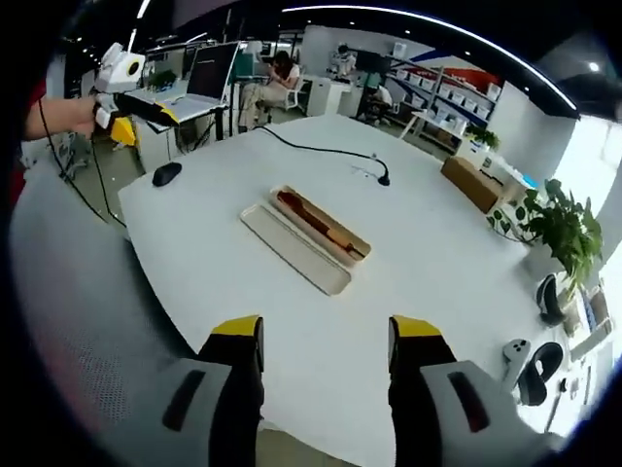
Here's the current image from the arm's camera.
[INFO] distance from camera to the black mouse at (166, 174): 409 millimeters
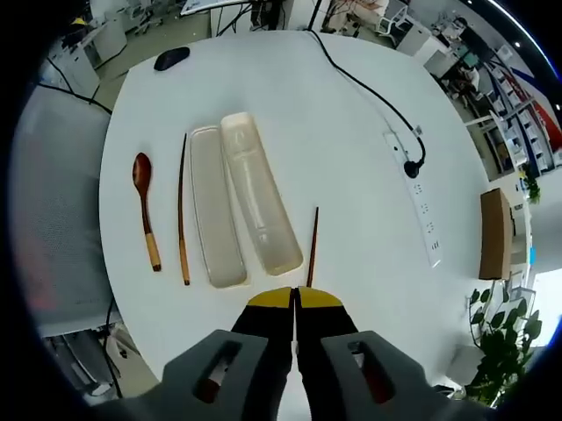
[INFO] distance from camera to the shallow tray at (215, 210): 239 millimeters
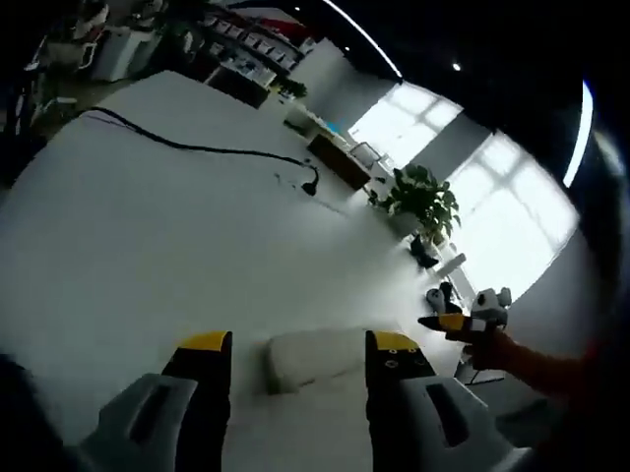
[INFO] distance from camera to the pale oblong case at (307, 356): 203 millimeters
